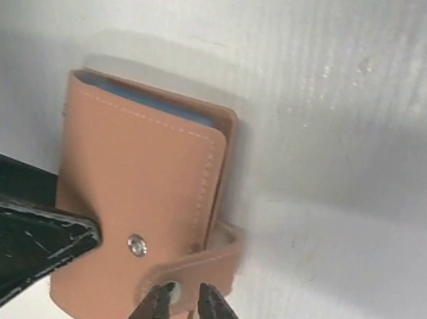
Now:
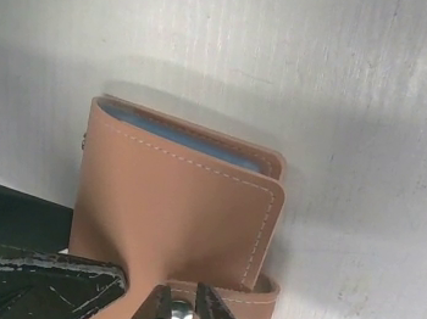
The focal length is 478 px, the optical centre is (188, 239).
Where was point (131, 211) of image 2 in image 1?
[98, 167]
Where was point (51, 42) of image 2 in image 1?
[40, 22]
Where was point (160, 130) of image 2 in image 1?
[127, 94]
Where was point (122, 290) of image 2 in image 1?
[96, 242]
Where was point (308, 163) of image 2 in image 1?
[257, 120]
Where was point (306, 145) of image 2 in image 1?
[256, 103]
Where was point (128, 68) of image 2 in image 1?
[104, 42]
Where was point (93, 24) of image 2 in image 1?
[74, 4]
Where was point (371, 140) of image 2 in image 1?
[311, 94]
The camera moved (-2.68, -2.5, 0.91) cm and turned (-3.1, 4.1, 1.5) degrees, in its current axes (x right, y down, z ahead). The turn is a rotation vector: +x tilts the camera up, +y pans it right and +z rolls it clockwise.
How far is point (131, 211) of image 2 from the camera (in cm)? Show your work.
Match in image 1: (98, 167)
Lens distortion: small
Corrected for the turn = (98, 167) rotated by (3.1, -4.1, -1.5) degrees = (59, 142)
Parallax in x = 59 - 131 = -72 px
Pixels from centre = 59 - 188 = -129 px
Depth = (focal length · move right - pixels from centre · move ahead) / parallax = (478 · (-2.68) - (-129) · 0.91) / (-72) = (-1281.04 - (-117.39)) / (-72) = -1163.65 / (-72) = 16.2 cm
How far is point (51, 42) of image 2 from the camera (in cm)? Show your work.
Match in image 1: (40, 22)
Lens distortion: small
Corrected for the turn = (40, 22) rotated by (3.1, -4.1, -1.5) degrees = (-9, -12)
Parallax in x = -9 - 51 = -60 px
Pixels from centre = -9 - 188 = -197 px
Depth = (focal length · move right - pixels from centre · move ahead) / parallax = (478 · (-2.68) - (-197) · 0.91) / (-60) = (-1281.04 - (-179.27)) / (-60) = -1101.77 / (-60) = 18.4 cm
